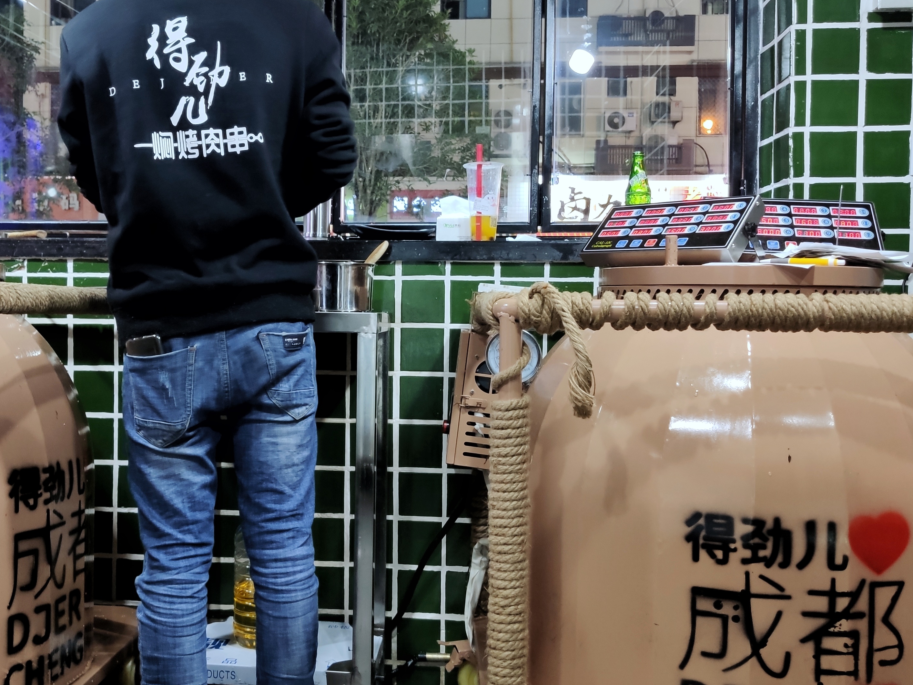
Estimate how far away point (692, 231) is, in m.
1.511
